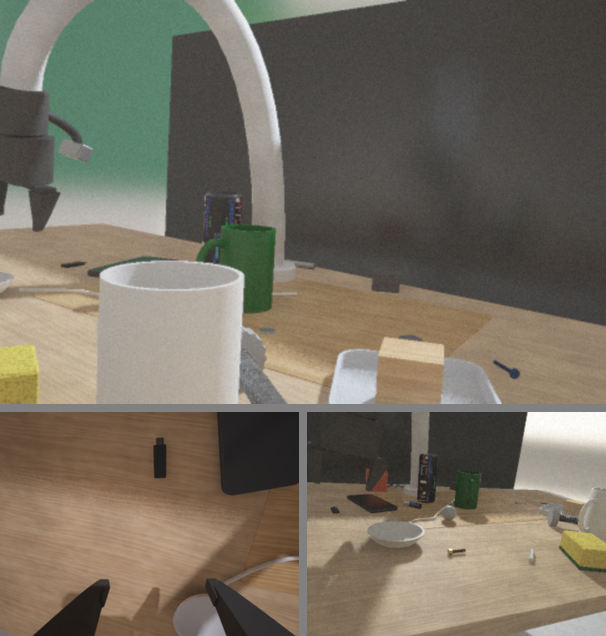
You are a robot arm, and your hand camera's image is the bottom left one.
Prompt: Which is farther from the spot the photo was taken from, the bowl at pixel (197, 618) or the plug at pixel (159, 458)?
Response: bowl

Prompt: Based on this photo, what's the distance between the bowl at pixel (197, 618) and the plug at pixel (159, 458) in centimetres? Round it. Number only.
Response: 23

Prompt: Guess how far the spot at (171, 484) is from the lens. Answer in centimetres. Round it. Number only.
Response: 16

Prompt: Please report the distance between the lens and the spot at (65, 459). Answer in centimetres. Round it. Number only.
Response: 17

Prompt: What's the depth of the spot at (87, 521) in this frame in centimetres? Round it. Number only.
Response: 19

Prompt: How far is the spot at (76, 555) away from the spot at (292, 586) in centimetres? Round it. Number only.
Response: 30

Prompt: distance from the spot at (296, 523) to the spot at (65, 459) in centimetres? Round it. Number only.
Response: 28

